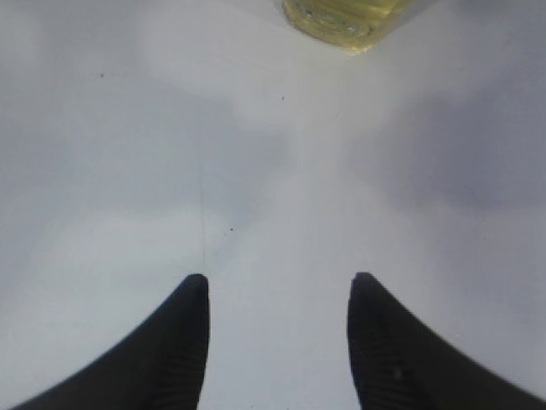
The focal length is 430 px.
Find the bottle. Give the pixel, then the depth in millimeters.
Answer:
(346,16), 209 millimeters

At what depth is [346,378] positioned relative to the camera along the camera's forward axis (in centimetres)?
25.7

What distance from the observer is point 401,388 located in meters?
0.080

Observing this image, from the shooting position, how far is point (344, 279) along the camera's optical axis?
254 millimetres

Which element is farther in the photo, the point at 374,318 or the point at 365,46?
the point at 365,46

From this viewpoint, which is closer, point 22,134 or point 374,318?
point 374,318

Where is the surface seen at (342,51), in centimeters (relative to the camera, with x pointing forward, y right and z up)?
(24.5, 4.0, 8.8)

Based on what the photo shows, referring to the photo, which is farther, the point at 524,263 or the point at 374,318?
the point at 524,263

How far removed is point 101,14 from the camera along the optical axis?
24.3cm

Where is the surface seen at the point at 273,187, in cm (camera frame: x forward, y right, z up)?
(25.0, 0.0, 1.0)

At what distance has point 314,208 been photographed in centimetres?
25.1

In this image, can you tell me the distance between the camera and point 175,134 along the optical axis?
0.248m

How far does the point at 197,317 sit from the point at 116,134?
174 mm

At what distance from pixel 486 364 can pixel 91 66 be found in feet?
0.941

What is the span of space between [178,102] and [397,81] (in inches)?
5.00

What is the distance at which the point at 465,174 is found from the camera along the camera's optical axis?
0.250 m

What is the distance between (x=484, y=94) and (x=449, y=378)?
0.218m

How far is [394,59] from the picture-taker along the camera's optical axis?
24.6cm
